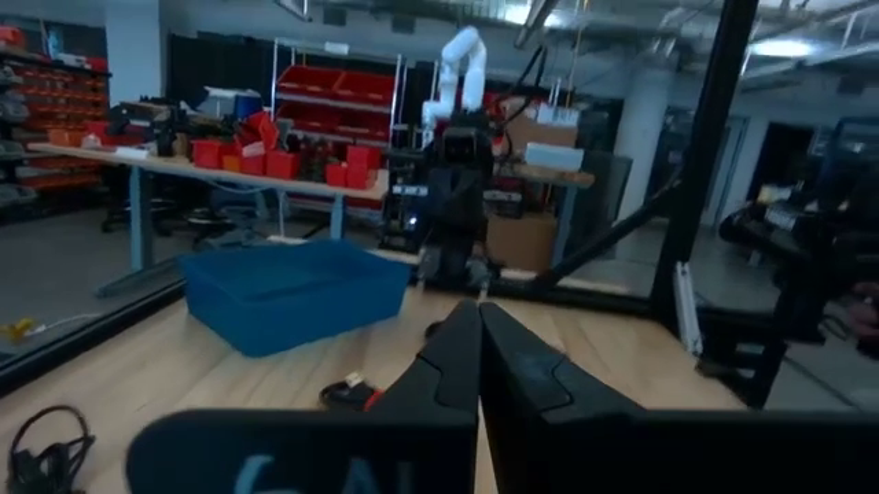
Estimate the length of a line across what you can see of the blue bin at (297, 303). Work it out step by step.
Real span ≈ 27.6 cm
Edge pixels: (189, 308), (405, 287)
Span in pixels = √((405 − 189)² + (308 − 287)²) = 217 px
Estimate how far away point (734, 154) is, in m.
4.71
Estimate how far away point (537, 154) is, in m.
2.45
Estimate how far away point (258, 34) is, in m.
4.69
